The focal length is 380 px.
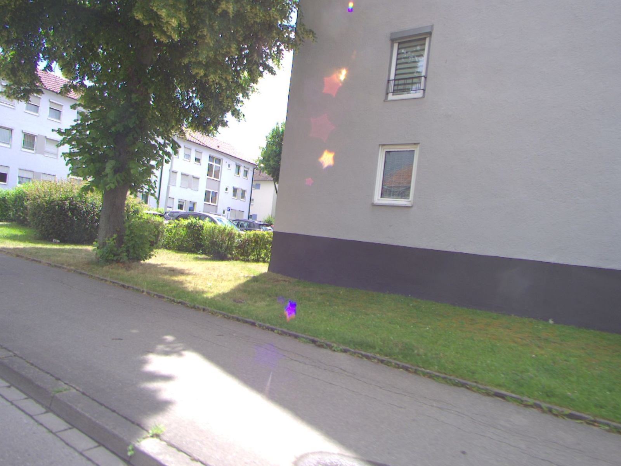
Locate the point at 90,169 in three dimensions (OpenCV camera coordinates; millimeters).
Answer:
(-4979, -1379, 8482)

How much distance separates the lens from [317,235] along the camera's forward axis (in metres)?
10.1

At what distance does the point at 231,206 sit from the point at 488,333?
135 feet

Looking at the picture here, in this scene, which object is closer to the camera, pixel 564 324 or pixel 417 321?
pixel 417 321

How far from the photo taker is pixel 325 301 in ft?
25.1

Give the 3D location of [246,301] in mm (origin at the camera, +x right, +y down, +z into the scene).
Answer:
(-1285, 1329, 7593)

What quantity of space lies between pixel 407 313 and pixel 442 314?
0.72 m

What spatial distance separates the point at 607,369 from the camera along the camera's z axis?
16.1ft

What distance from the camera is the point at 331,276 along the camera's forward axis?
981 centimetres

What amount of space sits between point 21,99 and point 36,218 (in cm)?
472

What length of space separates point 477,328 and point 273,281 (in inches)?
185

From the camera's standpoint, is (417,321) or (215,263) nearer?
(417,321)

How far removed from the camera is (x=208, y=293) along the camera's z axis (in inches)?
290

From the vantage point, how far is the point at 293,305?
7.14 metres

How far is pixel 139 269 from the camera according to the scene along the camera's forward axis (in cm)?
858

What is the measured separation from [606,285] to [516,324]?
1.90m

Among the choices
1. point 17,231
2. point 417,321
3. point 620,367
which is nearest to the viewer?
point 620,367

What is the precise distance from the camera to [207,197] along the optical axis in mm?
41492

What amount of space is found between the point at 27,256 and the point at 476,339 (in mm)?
10020

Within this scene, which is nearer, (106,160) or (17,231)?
(106,160)

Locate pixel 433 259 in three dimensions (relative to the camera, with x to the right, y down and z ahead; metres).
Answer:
(2.72, 0.56, 8.59)

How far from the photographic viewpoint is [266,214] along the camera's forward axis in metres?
65.9

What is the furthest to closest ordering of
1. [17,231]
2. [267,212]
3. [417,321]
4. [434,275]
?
[267,212], [17,231], [434,275], [417,321]
